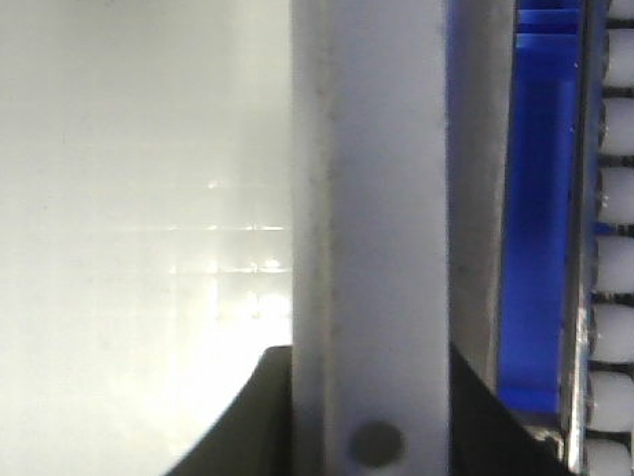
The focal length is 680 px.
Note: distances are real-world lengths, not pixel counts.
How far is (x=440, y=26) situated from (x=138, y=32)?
0.218 m

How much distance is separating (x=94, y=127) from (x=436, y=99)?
22.7 centimetres

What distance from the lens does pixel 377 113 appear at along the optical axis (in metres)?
0.083

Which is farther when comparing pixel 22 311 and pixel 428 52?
pixel 22 311

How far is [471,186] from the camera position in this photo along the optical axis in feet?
0.967

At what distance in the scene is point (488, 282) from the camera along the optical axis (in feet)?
0.950

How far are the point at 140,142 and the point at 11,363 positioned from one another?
0.104 meters

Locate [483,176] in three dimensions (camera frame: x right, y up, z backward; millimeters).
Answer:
(73, 27, -293)

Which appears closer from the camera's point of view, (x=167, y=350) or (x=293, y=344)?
(x=293, y=344)

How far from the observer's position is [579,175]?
0.336 metres

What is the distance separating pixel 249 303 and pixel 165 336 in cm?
3.6

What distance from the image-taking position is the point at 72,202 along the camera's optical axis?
0.936 feet

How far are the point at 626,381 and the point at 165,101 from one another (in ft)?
0.840

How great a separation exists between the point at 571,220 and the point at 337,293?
0.287m

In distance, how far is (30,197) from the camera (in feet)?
0.941

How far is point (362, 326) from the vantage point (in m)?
0.083

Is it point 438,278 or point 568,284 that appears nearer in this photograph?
point 438,278

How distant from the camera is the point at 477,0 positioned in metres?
0.295

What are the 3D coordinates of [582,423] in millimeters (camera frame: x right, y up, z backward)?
(132, -92, -338)

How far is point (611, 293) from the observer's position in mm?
340

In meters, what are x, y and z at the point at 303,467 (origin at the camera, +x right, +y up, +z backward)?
(-0.002, -0.028, -0.086)
